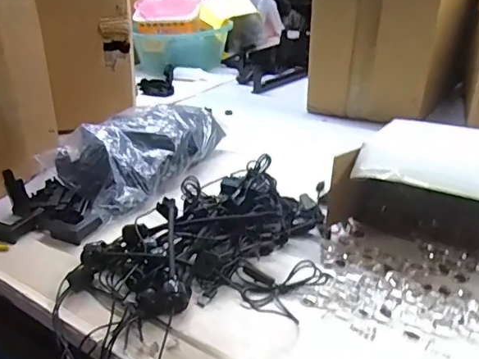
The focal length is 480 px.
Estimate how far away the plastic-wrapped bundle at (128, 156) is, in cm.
91.8
